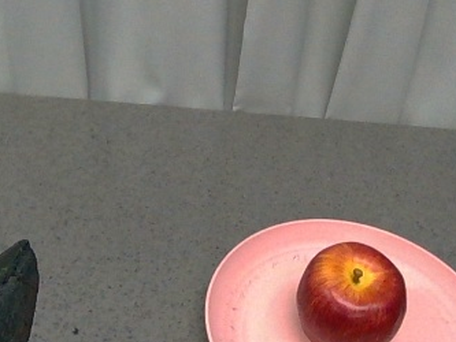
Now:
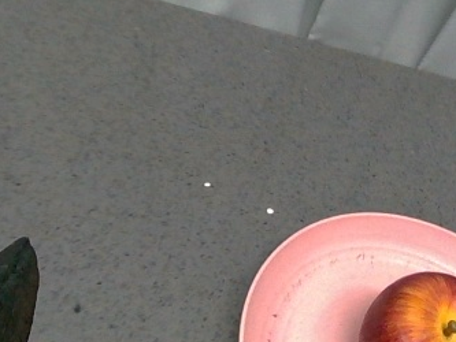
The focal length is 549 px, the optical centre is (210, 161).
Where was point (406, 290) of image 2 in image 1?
[320, 256]
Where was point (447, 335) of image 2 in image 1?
[355, 281]
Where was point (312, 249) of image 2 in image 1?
[255, 255]
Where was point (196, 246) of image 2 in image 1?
[164, 273]
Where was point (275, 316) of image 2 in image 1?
[234, 309]
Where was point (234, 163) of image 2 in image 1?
[186, 209]
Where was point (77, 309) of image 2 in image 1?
[76, 332]
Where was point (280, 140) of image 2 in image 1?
[220, 187]
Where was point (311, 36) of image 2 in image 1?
[234, 107]
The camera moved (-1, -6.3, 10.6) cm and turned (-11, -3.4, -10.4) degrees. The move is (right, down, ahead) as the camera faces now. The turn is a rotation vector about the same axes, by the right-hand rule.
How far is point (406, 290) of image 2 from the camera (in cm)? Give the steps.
In image 1: (320, 256)
Lens distortion: small
With the camera's turn undone = (320, 256) rotated by (11, 3.4, 10.4) degrees = (342, 172)
Disparity in y = 172 - 290 = -118 px
Pixels from centre = 172 - 161 = 11 px
Depth = (focal length * move down - pixels from centre * move ahead) / disparity = (549 * (-6.3) - 11 * 10.6) / (-118) = (-3458.7 - 116.6) / (-118) = -3575.3 / (-118) = 30.3 cm
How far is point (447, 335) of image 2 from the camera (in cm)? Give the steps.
In image 1: (355, 281)
Lens distortion: small
With the camera's turn undone = (355, 281) rotated by (11, 3.4, 10.4) degrees = (371, 202)
Disparity in y = 202 - 335 = -133 px
Pixels from centre = 202 - 161 = 41 px
Depth = (focal length * move down - pixels from centre * move ahead) / disparity = (549 * (-6.3) - 41 * 10.6) / (-133) = (-3458.7 - 434.6) / (-133) = -3893.3 / (-133) = 29.3 cm
